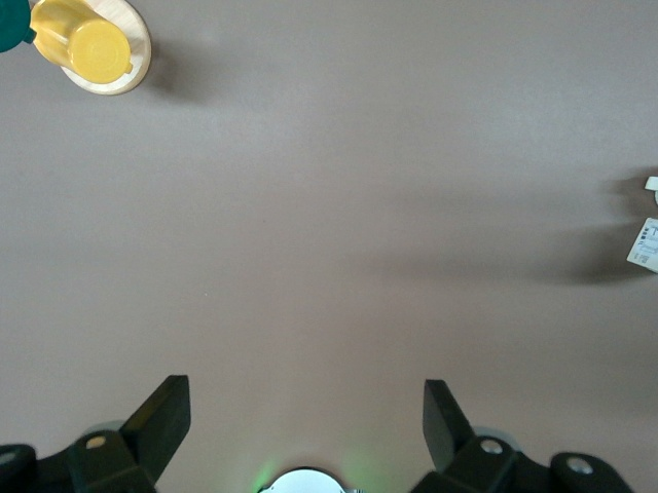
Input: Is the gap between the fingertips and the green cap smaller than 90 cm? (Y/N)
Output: Y.
